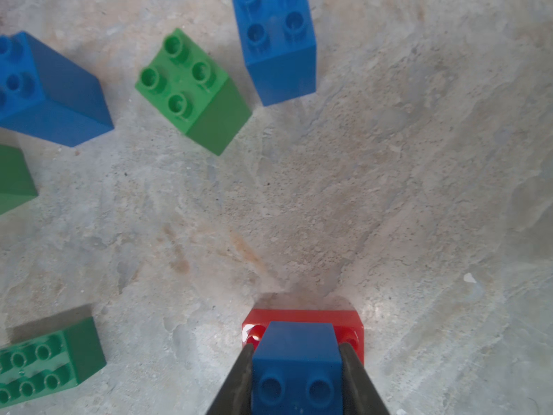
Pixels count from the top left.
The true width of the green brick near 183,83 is 3cm.
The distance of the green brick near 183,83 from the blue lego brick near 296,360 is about 11cm.
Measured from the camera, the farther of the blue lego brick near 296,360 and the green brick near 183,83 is the green brick.
